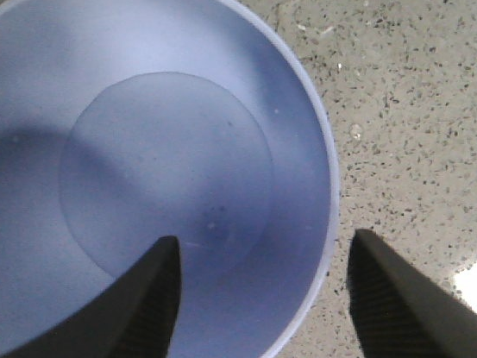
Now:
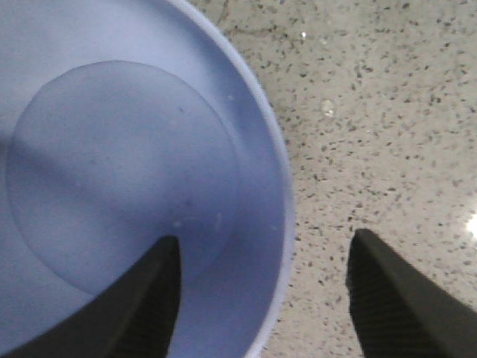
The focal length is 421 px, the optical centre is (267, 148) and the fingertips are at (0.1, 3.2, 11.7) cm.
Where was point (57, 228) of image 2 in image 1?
[99, 218]
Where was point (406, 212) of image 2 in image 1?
[420, 232]
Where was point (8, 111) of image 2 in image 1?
[71, 106]
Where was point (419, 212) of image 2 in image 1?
[432, 233]
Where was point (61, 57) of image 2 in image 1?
[128, 64]
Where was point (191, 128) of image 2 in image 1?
[234, 139]
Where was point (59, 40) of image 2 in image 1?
[128, 48]
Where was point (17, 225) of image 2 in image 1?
[64, 212]
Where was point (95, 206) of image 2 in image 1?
[137, 201]
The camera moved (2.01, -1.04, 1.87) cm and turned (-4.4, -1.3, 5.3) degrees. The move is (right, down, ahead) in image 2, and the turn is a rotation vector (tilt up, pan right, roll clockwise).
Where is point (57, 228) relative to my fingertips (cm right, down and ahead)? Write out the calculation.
Same point in image 1: (99, 218)
Lens distortion: small
With the camera's turn undone = (99, 218) rotated by (4.4, 1.3, -5.3) degrees = (117, 199)
Parallax in x = 117 - 57 = 60 px
Pixels from centre = 117 - 267 = -150 px
Depth = (focal length * move right - pixels from centre * move ahead) / parallax = (421 * 2.01 - (-150) * 1.87) / 60 = (846.21 - (-280.5)) / 60 = 1126.71 / 60 = 18.8 cm
Right of the camera = (x - centre x) * depth / focal length = (57 - 267) * 18.8 / 421 = -9.4 cm
Down from the camera = (y - centre y) * depth / focal length = (228 - 148) * 18.8 / 421 = 3.6 cm
Offset = (right, down, depth) - fingertips = (-9.4, 3.6, 18.8) - (0.1, 3.2, 11.7) = (-9.5, 0.4, 7.1) cm
Would the fingertips close on that exact spot? no
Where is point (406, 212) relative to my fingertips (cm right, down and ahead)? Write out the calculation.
Same point in image 1: (420, 232)
Lens distortion: small
With the camera's turn undone = (420, 232) rotated by (4.4, 1.3, -5.3) degrees = (435, 185)
Parallax in x = 435 - 406 = 29 px
Pixels from centre = 435 - 267 = 168 px
Depth = (focal length * move right - pixels from centre * move ahead) / parallax = (421 * 2.01 - 168 * 1.87) / 29 = (846.21 - 314.16) / 29 = 532.05 / 29 = 18.3 cm
Right of the camera = (x - centre x) * depth / focal length = (406 - 267) * 18.3 / 421 = 6.0 cm
Down from the camera = (y - centre y) * depth / focal length = (212 - 148) * 18.3 / 421 = 2.8 cm
Offset = (right, down, depth) - fingertips = (6.0, 2.8, 18.3) - (0.1, 3.2, 11.7) = (5.9, -0.4, 6.6) cm
Would the fingertips close on that exact spot? no
